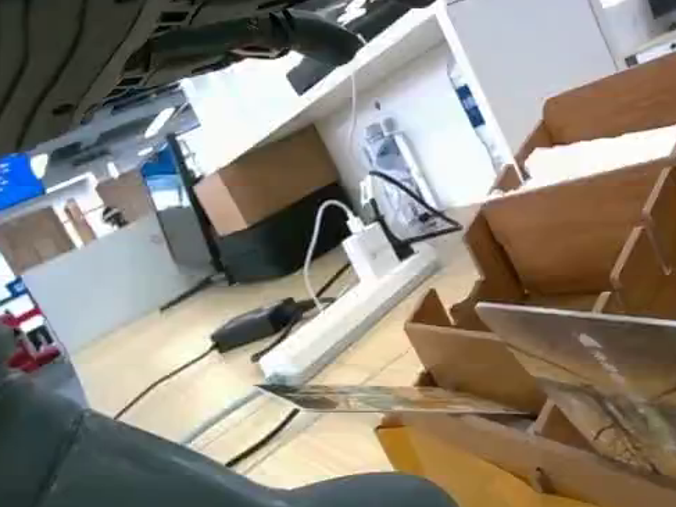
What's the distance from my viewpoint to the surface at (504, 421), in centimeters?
Approximately 18.3 cm.
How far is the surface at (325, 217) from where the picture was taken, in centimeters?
I'd say 120.7 cm.
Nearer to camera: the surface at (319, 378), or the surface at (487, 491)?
I'd say the surface at (487, 491).
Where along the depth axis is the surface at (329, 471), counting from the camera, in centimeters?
It's about 35.3 cm away.
